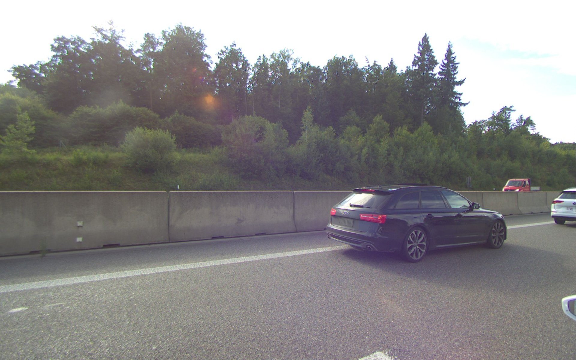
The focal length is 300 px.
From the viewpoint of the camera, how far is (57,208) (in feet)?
19.8

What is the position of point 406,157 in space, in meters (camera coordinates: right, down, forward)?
(17.28, -3.51, 44.01)

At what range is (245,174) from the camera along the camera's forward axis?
3151 centimetres

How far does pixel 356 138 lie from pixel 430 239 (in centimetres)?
4688

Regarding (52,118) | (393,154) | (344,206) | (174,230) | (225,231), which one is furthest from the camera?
(393,154)

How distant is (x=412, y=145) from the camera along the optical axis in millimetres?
50894

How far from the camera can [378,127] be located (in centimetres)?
4862

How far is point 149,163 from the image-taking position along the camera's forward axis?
86.1 feet

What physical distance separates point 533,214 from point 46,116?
41397mm

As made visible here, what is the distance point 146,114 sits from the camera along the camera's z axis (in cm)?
3579

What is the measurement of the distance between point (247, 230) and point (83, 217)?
12.2 ft

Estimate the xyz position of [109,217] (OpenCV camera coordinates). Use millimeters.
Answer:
(-3989, 753, 6516)

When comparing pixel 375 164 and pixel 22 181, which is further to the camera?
pixel 375 164

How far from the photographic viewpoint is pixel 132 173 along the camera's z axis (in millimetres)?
26528

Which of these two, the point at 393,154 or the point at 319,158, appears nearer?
the point at 319,158

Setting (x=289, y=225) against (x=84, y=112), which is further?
(x=84, y=112)

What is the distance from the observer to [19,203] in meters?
5.74

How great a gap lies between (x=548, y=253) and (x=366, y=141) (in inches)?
1447

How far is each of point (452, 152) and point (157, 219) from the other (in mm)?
53364

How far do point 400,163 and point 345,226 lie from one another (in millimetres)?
41220

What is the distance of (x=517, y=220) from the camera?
11.9 m

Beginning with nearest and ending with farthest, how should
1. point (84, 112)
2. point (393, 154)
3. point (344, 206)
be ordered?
point (344, 206) → point (84, 112) → point (393, 154)

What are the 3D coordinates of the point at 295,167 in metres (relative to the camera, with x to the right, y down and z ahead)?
(0.62, -1.69, 34.60)
